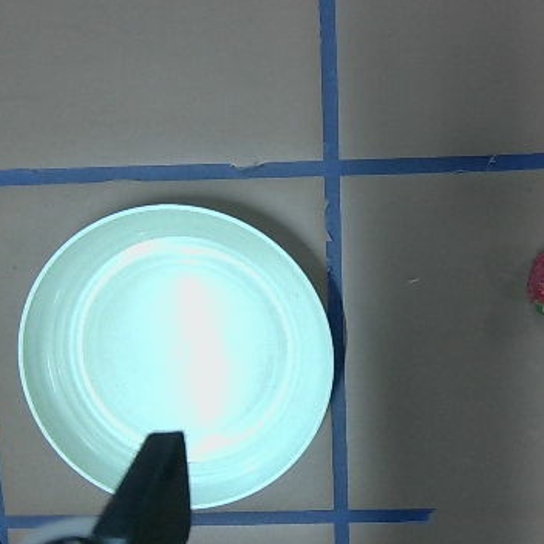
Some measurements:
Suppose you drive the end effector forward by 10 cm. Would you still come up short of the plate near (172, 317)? Yep
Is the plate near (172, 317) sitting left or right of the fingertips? Left!
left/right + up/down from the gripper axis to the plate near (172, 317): Left 13.2 cm, then down 5.1 cm
